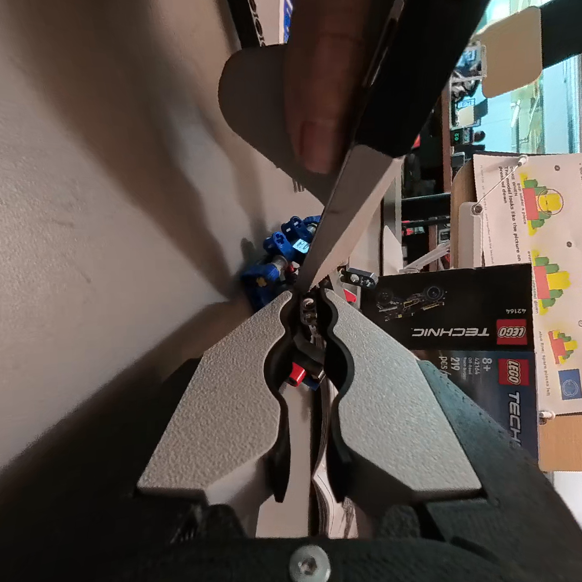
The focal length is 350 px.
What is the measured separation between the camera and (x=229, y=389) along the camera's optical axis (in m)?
0.083

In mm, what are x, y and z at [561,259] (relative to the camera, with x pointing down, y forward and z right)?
(-32, 369, 295)

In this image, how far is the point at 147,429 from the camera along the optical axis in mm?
73

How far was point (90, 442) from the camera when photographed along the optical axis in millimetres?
89

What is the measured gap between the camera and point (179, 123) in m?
0.129

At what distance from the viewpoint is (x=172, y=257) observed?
0.395 ft

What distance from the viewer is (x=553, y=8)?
5.113 feet

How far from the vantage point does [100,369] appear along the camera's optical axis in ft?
0.308

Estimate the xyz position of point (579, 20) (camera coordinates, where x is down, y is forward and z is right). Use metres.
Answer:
(-1.085, 1.472, 1.177)

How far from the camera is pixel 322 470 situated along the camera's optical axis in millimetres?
219

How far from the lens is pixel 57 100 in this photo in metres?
0.091

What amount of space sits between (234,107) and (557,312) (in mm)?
397

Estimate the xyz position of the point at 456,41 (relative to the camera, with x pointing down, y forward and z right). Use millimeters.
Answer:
(-54, 80, 37)

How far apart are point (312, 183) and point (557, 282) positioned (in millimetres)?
373

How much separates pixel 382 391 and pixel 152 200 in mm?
89
